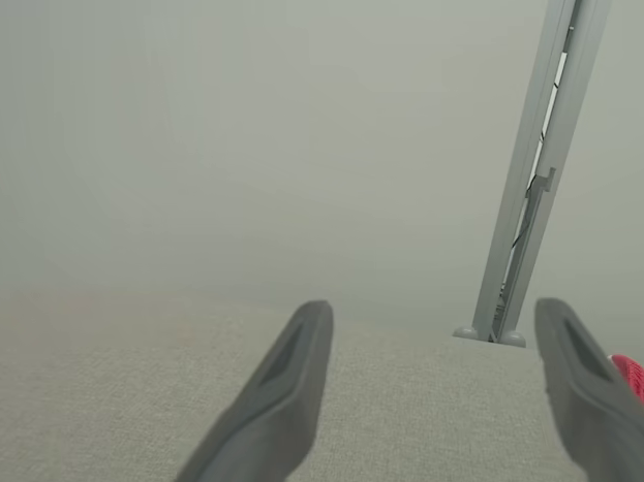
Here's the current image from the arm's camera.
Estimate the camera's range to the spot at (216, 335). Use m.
0.438 metres
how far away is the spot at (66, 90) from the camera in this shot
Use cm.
78.6 centimetres
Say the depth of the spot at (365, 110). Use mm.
696 millimetres
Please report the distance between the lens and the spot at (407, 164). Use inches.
27.6 inches
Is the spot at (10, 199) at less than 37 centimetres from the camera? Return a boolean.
false
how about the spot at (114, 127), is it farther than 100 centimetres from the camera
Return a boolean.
false
